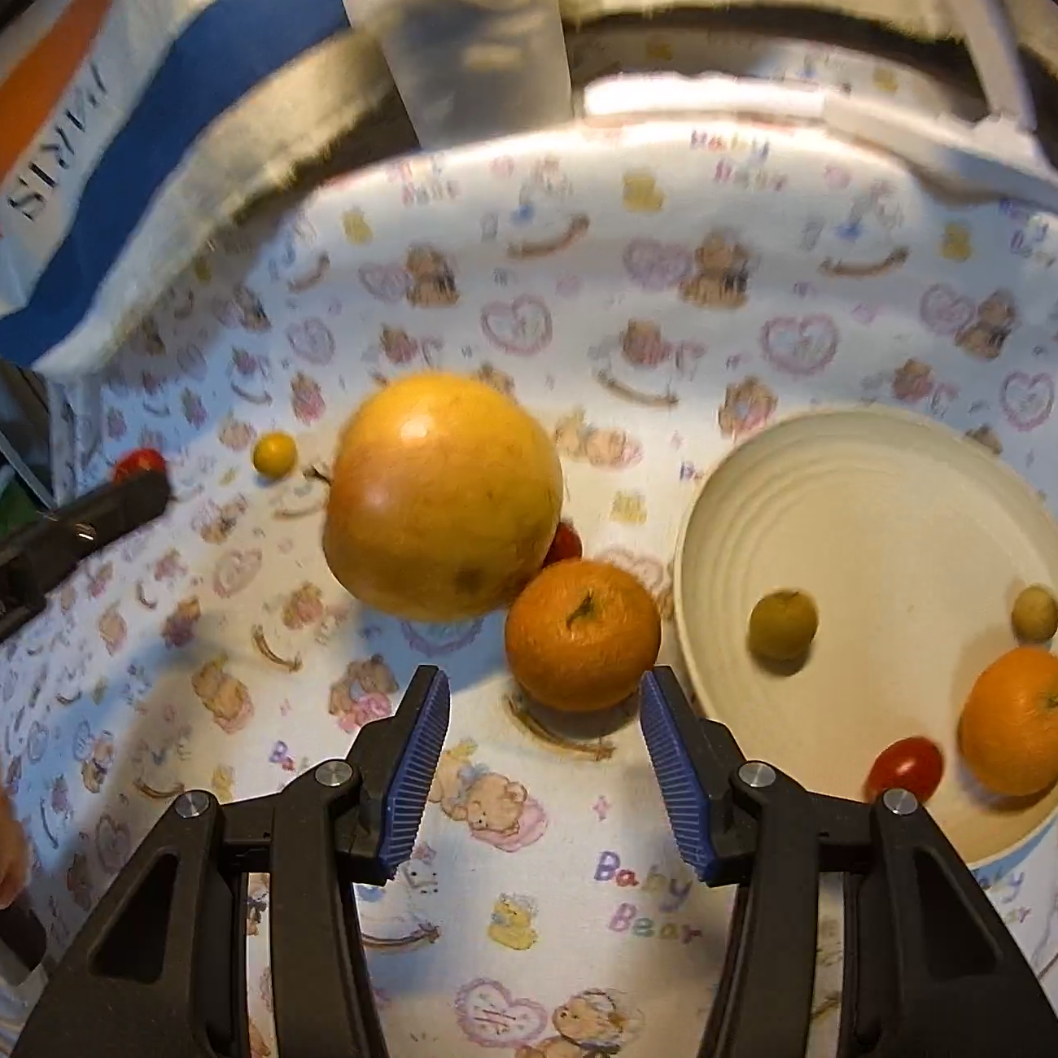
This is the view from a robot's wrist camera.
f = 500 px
Input: Estimate the distance between the camera and the cherry tomato seen at <906, 767>.
Output: 0.109 metres
Input: What gripper opening do I need for the loose orange seen at <582, 633>?
Output: 0.048 metres
Input: From the camera, how far is the large yellow apple seen at <443, 496>?
Output: 0.132 metres
Input: Which has the larger depth value, the loose orange seen at <582, 633> or the cream bowl seen at <868, 487>?
Output: the cream bowl
